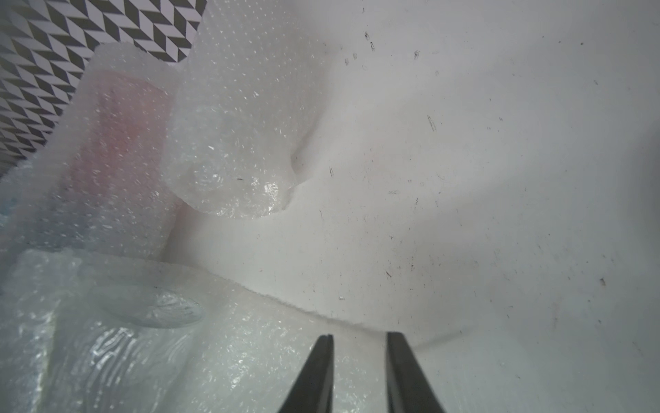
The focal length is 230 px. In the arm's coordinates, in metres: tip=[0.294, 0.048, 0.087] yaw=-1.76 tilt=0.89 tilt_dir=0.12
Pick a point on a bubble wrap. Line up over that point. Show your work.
Bubble wrap: pixel (248, 95)
Going straight down, the gripper lands at: (381, 329)
Offset right in the picture ≈ -0.083 m
Offset up in the picture ≈ 0.159 m
Picture right, in the arm's axes = (cos(yaw), sin(yaw)) = (cos(-1.76), sin(-1.76)) = (-0.188, -0.982)
Picture up, in the arm's axes = (-sin(yaw), cos(yaw)) = (0.982, -0.188)
Move = offset right * picture right + offset up * picture up = -0.083 * (-0.188, -0.982) + 0.159 * (0.982, -0.188) = (0.172, 0.052) m
Goal = tip + move = (0.294, 0.048) + (0.172, 0.052) = (0.466, 0.100) m
Distance to move = sqrt(0.172^2 + 0.052^2) = 0.180 m
Lined up to begin with (within 0.02 m)? 0.180 >= 0.02, so no
